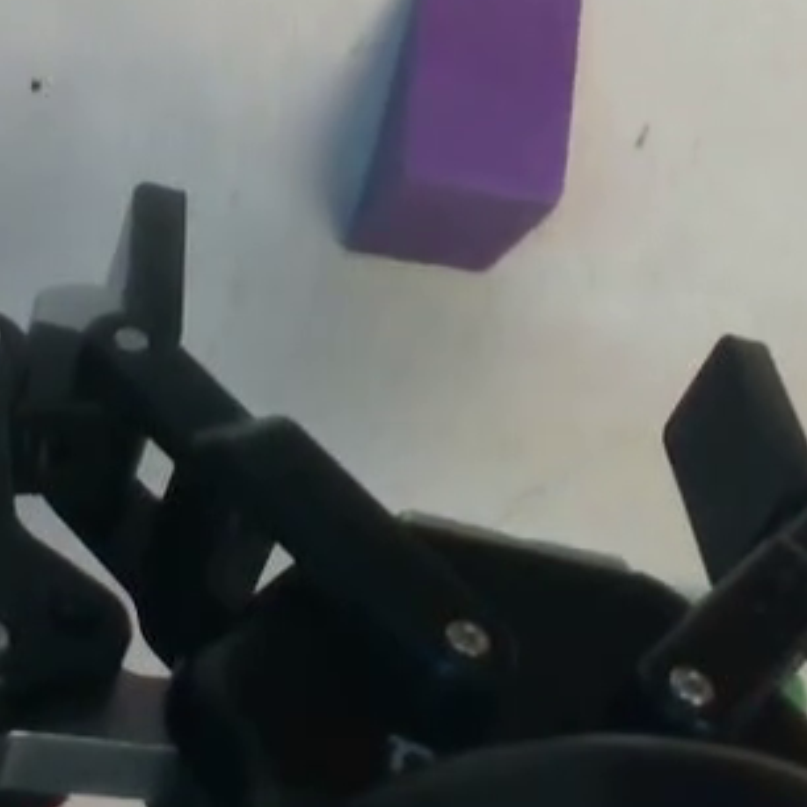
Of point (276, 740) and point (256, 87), point (276, 740) is higher.
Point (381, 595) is 0.18 m above the table.
